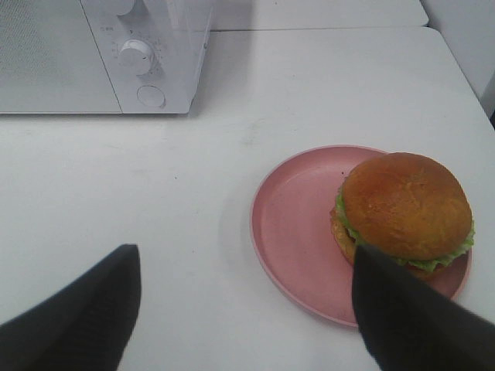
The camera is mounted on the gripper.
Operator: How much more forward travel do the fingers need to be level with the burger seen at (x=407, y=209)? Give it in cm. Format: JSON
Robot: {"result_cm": 17.3}
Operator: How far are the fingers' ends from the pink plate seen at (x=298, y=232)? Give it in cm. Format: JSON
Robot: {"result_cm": 29.2}
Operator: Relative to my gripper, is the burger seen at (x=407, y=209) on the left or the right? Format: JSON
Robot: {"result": "right"}
